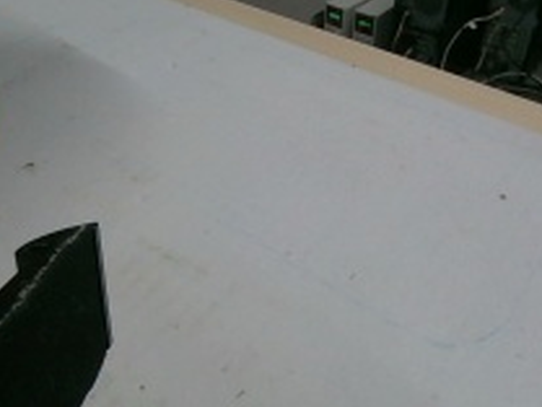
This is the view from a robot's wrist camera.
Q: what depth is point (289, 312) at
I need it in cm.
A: 28.0
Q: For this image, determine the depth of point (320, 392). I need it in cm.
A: 24.7
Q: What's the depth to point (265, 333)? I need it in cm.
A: 27.1
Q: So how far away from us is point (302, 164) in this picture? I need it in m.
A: 0.371
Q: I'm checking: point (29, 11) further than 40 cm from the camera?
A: yes
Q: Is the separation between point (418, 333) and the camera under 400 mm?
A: yes
